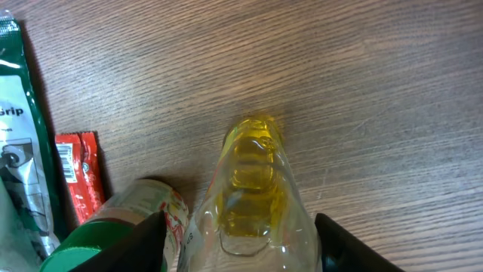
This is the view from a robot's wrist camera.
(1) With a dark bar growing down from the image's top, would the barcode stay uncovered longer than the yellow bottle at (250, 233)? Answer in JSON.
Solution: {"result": "no"}
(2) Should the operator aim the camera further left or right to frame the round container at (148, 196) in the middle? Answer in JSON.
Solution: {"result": "left"}
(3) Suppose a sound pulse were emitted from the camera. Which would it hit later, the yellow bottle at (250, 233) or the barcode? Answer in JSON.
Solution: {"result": "the barcode"}
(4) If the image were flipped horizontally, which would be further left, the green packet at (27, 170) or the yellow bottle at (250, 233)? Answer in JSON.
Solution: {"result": "the yellow bottle"}
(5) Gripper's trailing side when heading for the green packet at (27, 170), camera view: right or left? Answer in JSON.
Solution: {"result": "right"}
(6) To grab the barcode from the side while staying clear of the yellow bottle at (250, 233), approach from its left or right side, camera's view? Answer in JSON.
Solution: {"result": "left"}
